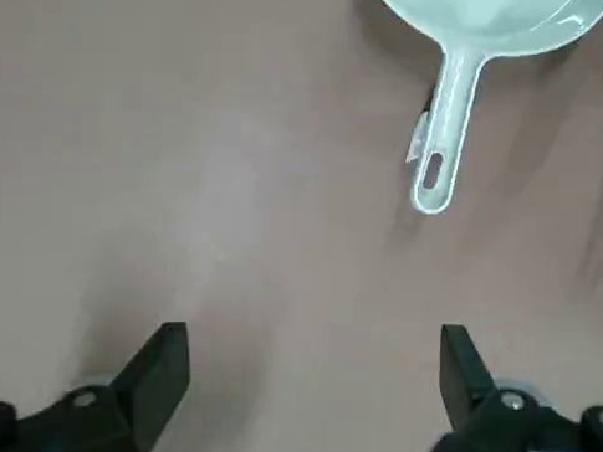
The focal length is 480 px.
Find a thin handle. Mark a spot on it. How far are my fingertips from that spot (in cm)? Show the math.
Where the fingertips would meet: pixel (317, 335), depth ≈ 15.6 cm
Thin handle: pixel (449, 113), depth ≈ 36.9 cm
Forward = object depth - fingertip depth = 36.9 - 15.6 = 21.3 cm
Right of the fingertips ≈ 9.0 cm
Down from the fingertips ≈ -10.1 cm
Straight-line distance = sqrt(forward^2 + right^2 + down^2) = sqrt(21.3^2 + 9.0^2 + (-10.1)^2) = 25.2 cm
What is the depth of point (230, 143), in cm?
44.7
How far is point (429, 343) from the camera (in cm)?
50.5
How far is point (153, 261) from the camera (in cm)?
48.1
